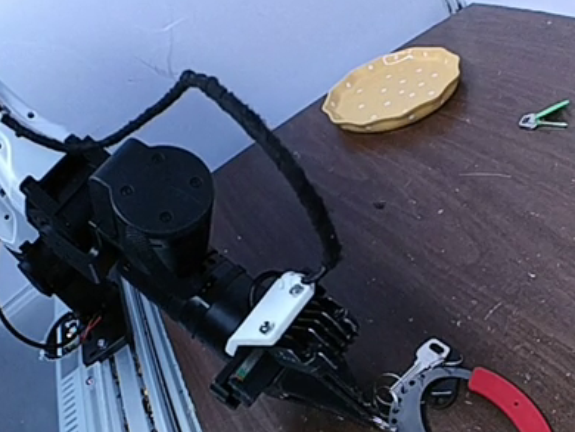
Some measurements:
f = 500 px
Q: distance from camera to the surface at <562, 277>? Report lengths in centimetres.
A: 33.8 cm.
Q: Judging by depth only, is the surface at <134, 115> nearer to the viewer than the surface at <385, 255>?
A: Nope.
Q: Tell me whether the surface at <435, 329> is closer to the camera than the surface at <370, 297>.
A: Yep.
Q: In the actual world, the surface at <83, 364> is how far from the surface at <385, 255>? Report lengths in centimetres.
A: 36.2 cm.
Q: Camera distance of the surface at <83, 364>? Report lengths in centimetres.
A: 53.0 cm.
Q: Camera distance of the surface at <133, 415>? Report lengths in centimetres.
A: 43.6 cm.
